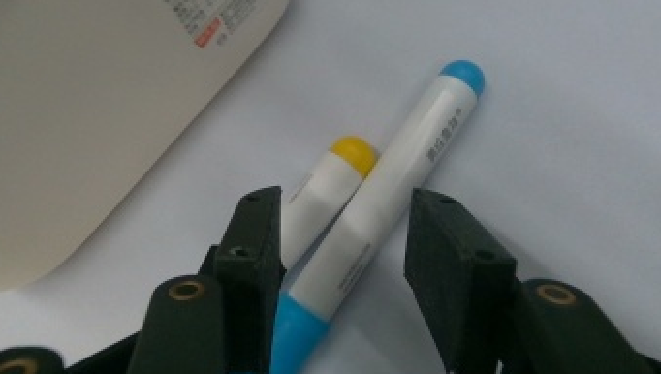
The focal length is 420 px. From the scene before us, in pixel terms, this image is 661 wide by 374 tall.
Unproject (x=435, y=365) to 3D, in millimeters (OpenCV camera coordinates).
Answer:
(29, 50, 120)

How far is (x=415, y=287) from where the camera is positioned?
96 mm

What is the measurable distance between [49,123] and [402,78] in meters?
0.107

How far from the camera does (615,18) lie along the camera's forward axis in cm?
14.4

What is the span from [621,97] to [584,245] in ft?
0.161

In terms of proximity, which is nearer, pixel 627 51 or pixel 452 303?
pixel 452 303

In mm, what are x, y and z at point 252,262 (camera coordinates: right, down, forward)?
(-13, 13, 70)

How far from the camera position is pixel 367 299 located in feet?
0.417

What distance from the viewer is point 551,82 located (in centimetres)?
14.1

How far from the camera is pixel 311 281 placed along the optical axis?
12.0 cm

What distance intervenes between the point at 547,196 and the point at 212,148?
110mm

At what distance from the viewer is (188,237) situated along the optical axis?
5.54 inches

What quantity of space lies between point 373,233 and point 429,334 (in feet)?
0.108

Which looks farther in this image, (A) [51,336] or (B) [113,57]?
(A) [51,336]

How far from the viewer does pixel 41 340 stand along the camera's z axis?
13.7 centimetres

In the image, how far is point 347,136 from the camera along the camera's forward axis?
0.471 ft

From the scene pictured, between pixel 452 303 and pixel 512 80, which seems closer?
pixel 452 303

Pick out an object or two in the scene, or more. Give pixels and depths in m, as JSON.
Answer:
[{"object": "yellow marker", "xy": [330, 181], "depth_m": 0.128}, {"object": "blue marker", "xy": [398, 190], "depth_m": 0.126}]
